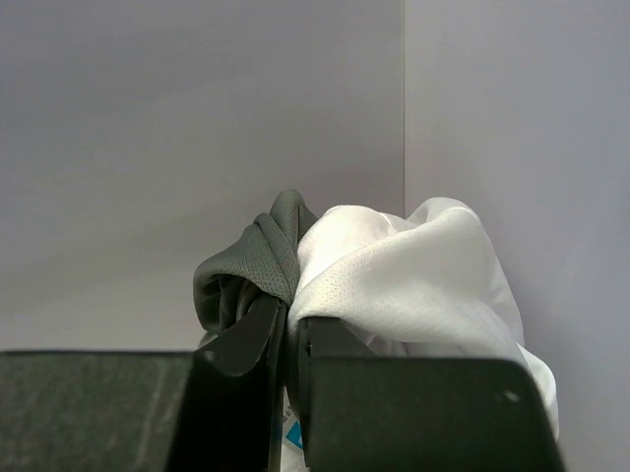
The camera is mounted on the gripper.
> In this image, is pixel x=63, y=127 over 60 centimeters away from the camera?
no
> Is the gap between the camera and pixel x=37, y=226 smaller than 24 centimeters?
no
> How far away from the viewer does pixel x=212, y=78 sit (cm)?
Approximately 34.5 centimeters.
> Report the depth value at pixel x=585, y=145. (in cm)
About 21.4 centimeters.
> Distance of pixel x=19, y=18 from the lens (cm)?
I'd estimate 28.6 centimeters.
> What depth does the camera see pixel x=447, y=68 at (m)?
Maybe 0.331 meters.
